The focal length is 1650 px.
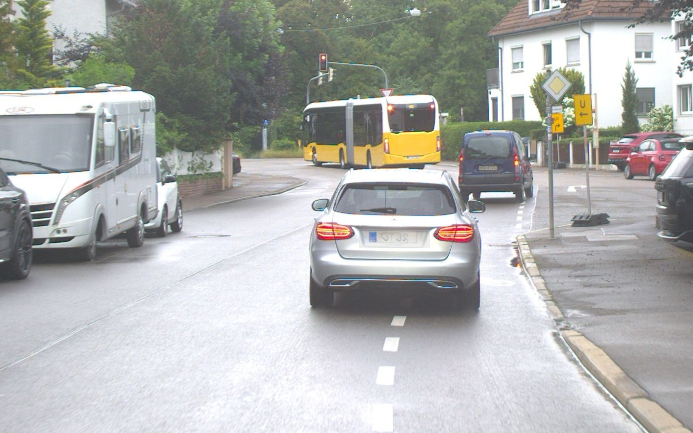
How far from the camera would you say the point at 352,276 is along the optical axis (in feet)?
52.4

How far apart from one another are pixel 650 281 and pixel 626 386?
9.31 meters

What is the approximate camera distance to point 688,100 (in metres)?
79.8

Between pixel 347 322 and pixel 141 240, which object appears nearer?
pixel 347 322

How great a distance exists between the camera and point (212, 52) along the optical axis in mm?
53055

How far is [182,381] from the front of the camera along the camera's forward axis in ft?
38.9

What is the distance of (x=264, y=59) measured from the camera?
57289mm

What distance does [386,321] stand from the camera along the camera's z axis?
632 inches

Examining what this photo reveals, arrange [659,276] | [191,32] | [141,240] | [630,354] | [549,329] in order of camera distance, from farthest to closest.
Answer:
[191,32]
[141,240]
[659,276]
[549,329]
[630,354]

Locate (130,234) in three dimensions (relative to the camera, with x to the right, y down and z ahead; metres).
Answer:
(-3.37, 0.28, 25.79)

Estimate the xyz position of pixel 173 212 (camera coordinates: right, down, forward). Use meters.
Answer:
(-3.24, -0.07, 30.79)

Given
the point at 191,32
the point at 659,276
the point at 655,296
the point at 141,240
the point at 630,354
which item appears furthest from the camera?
the point at 191,32

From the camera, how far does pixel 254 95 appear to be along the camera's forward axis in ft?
187

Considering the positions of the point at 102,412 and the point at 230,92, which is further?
the point at 230,92

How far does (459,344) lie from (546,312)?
9.46 feet

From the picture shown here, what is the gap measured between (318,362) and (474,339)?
7.18ft

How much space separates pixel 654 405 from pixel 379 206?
6278 mm

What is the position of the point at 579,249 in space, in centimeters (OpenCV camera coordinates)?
(368, 51, 2616)

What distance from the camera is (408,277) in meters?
15.9

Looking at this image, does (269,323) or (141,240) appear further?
(141,240)

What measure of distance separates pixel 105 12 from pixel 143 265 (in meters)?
40.5

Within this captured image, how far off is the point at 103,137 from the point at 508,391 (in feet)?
51.2

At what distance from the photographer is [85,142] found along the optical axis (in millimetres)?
29515
